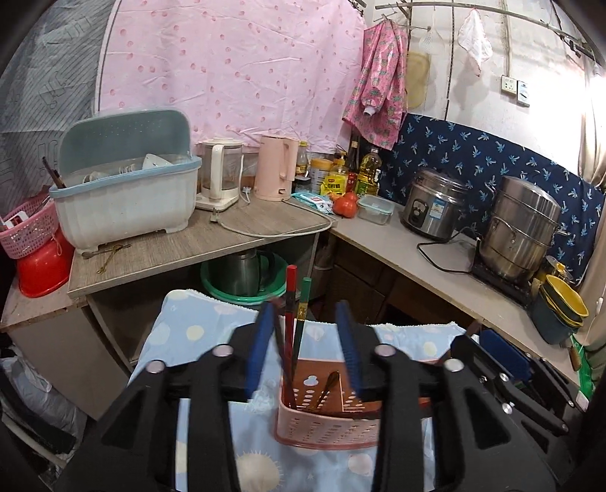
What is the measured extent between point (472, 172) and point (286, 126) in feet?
2.924

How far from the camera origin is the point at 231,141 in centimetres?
67.9

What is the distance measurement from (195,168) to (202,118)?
0.300 metres

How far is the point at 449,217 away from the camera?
795mm

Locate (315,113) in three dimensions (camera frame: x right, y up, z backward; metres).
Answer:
(0.058, 0.651, -1.015)

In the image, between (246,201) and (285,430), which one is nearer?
(285,430)

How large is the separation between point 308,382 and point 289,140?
2.402ft

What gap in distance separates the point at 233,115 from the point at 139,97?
361 millimetres

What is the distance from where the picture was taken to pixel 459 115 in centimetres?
87.4

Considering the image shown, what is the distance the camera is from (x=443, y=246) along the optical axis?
2.691 ft

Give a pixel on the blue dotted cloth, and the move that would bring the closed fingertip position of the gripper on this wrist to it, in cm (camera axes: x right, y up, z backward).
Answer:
(189, 333), offset (-19.7, -11.8, -22.0)

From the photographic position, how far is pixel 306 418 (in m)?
0.166

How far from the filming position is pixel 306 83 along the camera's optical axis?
86.9cm

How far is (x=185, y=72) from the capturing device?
0.516m

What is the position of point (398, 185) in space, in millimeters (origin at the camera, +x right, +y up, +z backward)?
(537, 342, -1210)

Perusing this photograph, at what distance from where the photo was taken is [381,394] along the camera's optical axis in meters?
0.063

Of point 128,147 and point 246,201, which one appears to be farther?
point 246,201

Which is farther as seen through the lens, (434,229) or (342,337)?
(434,229)
